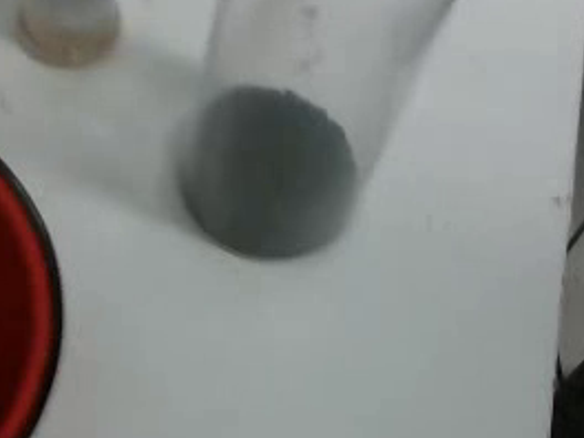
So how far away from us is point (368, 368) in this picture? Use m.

Roughly 0.45 m from the viewpoint.

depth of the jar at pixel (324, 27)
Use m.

It's roughly 0.35 m from the lens.

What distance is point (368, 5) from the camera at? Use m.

Maybe 0.34 m.

